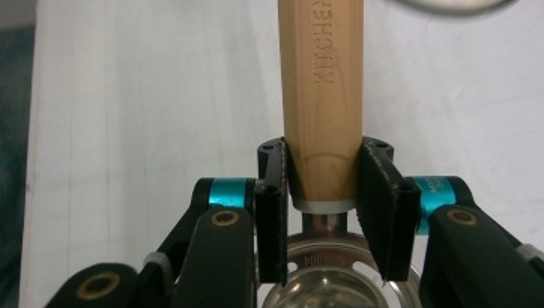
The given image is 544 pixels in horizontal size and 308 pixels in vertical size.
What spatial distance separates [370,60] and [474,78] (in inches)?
2.80

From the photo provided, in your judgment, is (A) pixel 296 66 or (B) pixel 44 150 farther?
(B) pixel 44 150

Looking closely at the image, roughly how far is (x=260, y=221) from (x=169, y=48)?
19.5cm

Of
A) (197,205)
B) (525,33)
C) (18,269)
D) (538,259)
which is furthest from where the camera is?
(525,33)

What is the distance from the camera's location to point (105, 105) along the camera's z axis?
224mm

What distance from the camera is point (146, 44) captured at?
0.237 meters

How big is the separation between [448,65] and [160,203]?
0.692 feet

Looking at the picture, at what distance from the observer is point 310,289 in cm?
9.4

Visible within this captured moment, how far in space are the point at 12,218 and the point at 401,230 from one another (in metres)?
0.232

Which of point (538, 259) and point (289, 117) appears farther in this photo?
point (289, 117)

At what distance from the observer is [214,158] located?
0.682 ft

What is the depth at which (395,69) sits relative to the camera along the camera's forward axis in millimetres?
220

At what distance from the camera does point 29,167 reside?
0.696 ft

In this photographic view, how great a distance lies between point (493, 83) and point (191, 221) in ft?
0.741

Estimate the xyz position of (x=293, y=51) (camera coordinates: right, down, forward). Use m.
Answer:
(0.006, -0.030, 0.095)

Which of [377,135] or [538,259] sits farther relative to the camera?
[377,135]

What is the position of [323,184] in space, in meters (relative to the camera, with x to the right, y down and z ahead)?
(0.016, 0.009, 0.101)

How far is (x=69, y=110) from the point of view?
224 millimetres

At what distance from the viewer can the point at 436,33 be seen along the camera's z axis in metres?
0.227

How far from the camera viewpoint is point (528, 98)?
0.683 feet

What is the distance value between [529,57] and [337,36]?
0.675ft

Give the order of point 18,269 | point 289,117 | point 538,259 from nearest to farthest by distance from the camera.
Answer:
point 538,259, point 289,117, point 18,269

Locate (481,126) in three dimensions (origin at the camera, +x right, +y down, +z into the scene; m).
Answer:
(0.136, -0.018, 0.204)
